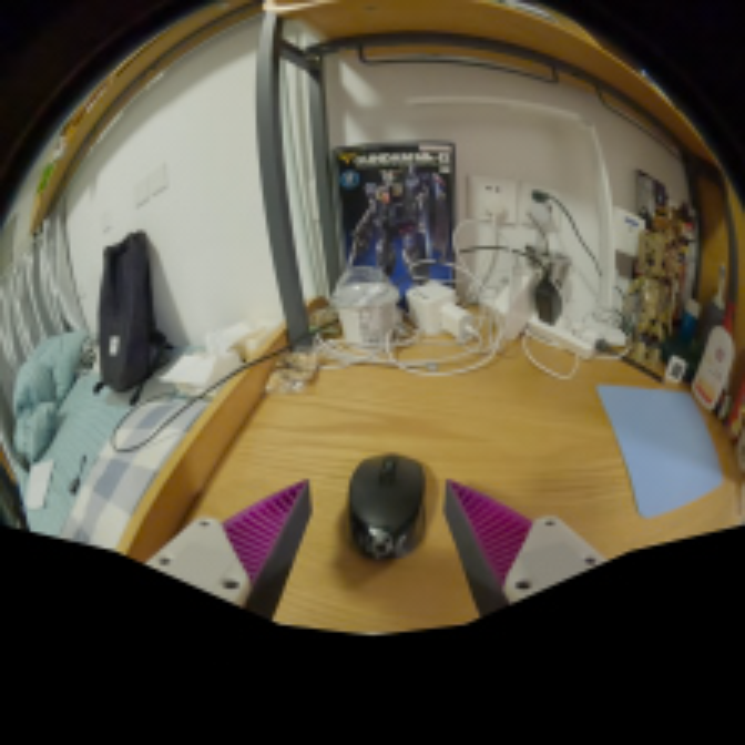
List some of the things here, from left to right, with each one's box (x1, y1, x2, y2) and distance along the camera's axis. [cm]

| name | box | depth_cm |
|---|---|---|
| Gundam model box | [333, 140, 456, 299] | 40.0 |
| black computer mouse | [349, 452, 426, 559] | 20.4 |
| white power adapter | [406, 279, 456, 336] | 42.1 |
| white power adapter | [439, 303, 476, 343] | 40.1 |
| white wall socket | [466, 176, 516, 223] | 42.1 |
| white wall socket | [519, 183, 562, 233] | 40.3 |
| white power strip | [529, 316, 599, 359] | 34.7 |

